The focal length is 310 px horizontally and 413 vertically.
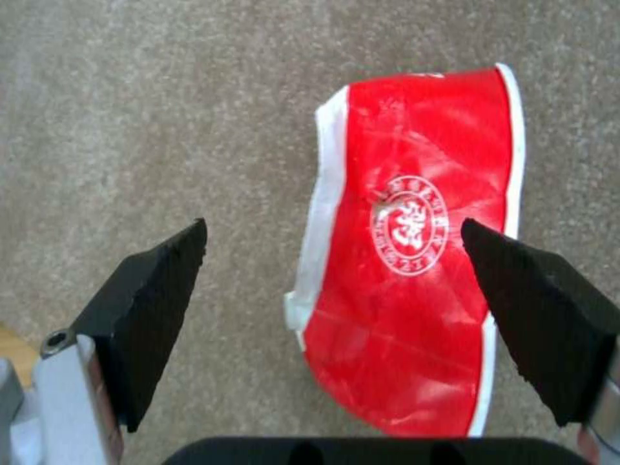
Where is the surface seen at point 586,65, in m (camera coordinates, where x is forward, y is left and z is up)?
(0.162, -0.144, 0.065)

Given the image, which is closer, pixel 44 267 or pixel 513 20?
pixel 513 20

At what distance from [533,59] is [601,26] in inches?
1.23

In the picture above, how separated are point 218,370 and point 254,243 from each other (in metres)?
0.075

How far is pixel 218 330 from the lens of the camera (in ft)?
0.739

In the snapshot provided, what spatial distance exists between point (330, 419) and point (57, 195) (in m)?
0.282

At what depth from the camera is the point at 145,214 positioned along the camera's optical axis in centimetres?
25.0

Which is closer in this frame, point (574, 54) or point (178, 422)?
point (574, 54)

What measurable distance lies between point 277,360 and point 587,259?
18.0cm

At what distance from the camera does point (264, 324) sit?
21.6 cm

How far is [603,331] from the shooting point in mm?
70

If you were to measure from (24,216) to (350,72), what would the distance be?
1.042 ft

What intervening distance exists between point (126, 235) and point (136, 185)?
3.2 centimetres

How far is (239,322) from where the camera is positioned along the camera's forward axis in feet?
0.725

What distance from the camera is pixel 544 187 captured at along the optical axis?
163 mm

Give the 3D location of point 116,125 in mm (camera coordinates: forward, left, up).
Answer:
(270, 169, 69)

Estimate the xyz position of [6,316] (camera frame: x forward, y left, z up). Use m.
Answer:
(0.284, 0.278, -0.059)

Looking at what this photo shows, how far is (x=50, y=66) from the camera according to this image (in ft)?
1.009

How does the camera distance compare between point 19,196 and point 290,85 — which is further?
point 19,196

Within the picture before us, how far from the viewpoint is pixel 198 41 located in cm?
25.0

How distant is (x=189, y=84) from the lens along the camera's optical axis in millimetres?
249
